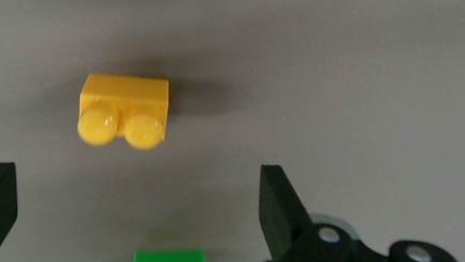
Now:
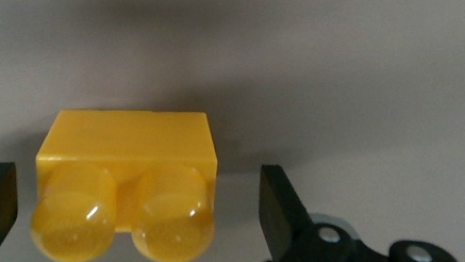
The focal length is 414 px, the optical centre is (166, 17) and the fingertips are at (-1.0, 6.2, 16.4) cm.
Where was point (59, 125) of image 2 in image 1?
[90, 80]
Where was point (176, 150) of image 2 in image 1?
[148, 97]
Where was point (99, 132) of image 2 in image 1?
[110, 85]
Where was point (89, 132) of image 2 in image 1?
[105, 85]
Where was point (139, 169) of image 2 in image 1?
[130, 104]
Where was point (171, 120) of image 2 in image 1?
[148, 82]
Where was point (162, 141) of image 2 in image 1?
[142, 92]
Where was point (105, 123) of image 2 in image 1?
[113, 81]
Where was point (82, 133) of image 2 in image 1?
[102, 85]
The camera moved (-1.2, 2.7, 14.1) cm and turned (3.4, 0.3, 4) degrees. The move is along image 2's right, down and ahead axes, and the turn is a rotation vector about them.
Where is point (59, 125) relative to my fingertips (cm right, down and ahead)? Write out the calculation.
Same point in image 1: (90, 80)
Lens distortion: small, but there's too little parallax to triangulate reliably
Depth by eye ≈ 16.2 cm
Right of the camera = (x - centre x) · depth / focal length = (59 - 166) · 16.2 / 414 = -4.2 cm
Down from the camera = (y - centre y) · depth / focal length = (125 - 17) · 16.2 / 414 = 4.2 cm
Offset = (right, down, depth) - fingertips = (-4.2, 4.2, 16.2) - (-1.0, 6.2, 16.4) = (-3.2, -2.0, -0.2) cm
Between the fingers? no
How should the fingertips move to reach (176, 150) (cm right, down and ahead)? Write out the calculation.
Same point in image 1: (148, 97)
Lens distortion: small
Without the rotation = (148, 97) rotated by (-3.4, -0.3, -4) degrees = (152, 124)
Shift in y = 124 - 150 = -26 px
Pixels from centre = 124 - 17 = 107 px
Depth = (focal length · move down - pixels from centre · move ahead) / shift = (414 · 2.7 - 107 · 14.1) / (-26) = (1117.8 - 1508.7) / (-26) = -390.9 / (-26) = 15.0 cm
Right of the camera = (x - centre x) · depth / focal length = (176 - 166) · 15.0 / 414 = 0.4 cm
Down from the camera = (y - centre y) · depth / focal length = (150 - 17) · 15.0 / 414 = 4.8 cm
Offset = (right, down, depth) - fingertips = (0.4, 4.8, 15.0) - (-1.0, 6.2, 16.4) = (1.4, -1.4, -1.4) cm
Between the fingers? maybe
